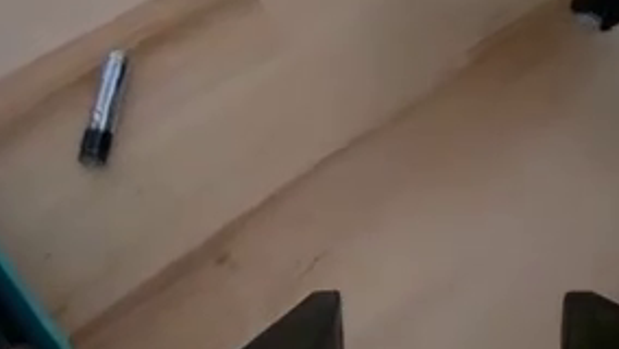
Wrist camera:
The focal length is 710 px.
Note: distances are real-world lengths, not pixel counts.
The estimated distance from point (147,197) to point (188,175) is seventeen millimetres.
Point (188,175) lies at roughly two hundred seventy-six millimetres from the camera.
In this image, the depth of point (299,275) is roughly two hundred seventy-two millimetres.
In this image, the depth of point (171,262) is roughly two hundred sixty-six millimetres.
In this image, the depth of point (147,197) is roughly two hundred seventy-one millimetres.
